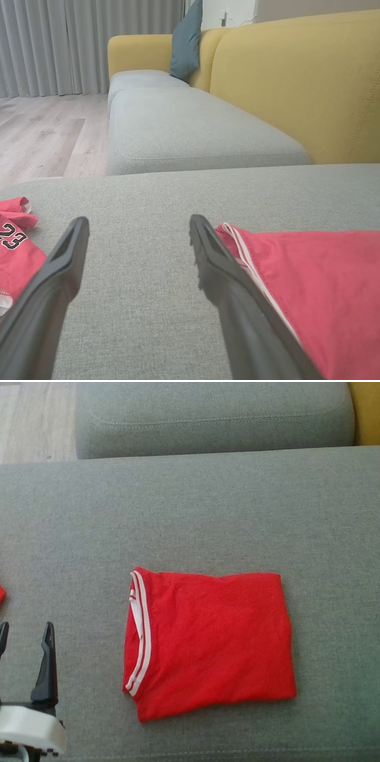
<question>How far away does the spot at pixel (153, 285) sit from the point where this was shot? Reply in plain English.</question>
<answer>10.0 inches from the camera.</answer>
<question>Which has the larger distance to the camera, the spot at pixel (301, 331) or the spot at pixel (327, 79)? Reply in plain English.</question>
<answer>The spot at pixel (327, 79) is farther.</answer>
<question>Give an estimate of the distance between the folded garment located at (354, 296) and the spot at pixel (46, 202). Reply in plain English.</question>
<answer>My estimate is 15.7 inches.</answer>
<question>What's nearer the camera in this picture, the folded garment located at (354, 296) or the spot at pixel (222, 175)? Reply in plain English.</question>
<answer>The folded garment located at (354, 296) is nearer.</answer>
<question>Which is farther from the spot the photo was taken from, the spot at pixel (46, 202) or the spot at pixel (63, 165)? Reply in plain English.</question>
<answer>It's the spot at pixel (63, 165).</answer>
